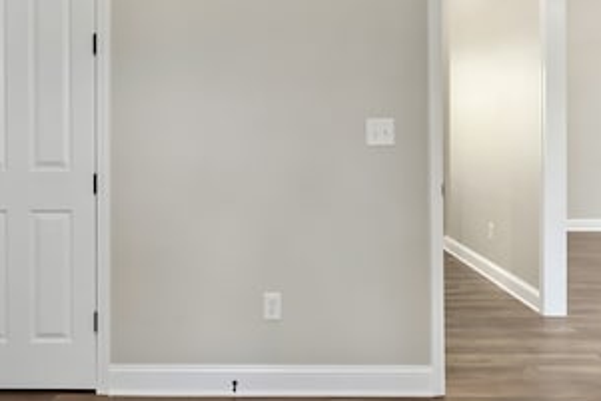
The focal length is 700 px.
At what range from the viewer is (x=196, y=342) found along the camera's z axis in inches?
126

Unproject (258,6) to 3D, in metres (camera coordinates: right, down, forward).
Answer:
(-0.19, -0.87, 3.04)

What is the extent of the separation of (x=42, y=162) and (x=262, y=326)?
1.23 metres

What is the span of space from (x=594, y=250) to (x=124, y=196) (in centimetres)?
534

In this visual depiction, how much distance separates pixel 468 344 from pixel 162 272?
180 centimetres

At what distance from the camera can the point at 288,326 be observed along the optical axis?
3.23 meters

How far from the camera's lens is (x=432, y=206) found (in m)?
3.18

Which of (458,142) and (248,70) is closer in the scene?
(248,70)

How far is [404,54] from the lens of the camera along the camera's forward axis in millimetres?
3113

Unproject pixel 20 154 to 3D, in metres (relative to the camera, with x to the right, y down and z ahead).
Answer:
(-1.26, -0.20, 3.02)

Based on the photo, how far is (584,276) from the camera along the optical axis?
5861mm

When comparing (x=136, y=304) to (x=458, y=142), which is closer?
(x=136, y=304)

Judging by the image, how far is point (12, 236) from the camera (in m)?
3.07

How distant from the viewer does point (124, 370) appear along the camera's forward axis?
3164 millimetres

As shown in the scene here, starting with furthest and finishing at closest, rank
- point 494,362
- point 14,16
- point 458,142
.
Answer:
point 458,142, point 494,362, point 14,16

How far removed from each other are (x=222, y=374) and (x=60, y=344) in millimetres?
739

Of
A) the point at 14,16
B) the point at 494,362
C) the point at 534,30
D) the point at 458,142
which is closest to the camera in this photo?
the point at 14,16

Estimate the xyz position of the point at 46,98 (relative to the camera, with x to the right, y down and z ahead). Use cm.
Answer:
(-114, -45, 300)

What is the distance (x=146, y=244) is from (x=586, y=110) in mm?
6543

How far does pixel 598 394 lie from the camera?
11.0ft

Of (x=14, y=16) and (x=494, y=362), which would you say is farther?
(x=494, y=362)

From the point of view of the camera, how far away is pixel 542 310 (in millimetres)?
4591

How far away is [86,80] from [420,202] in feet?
5.22
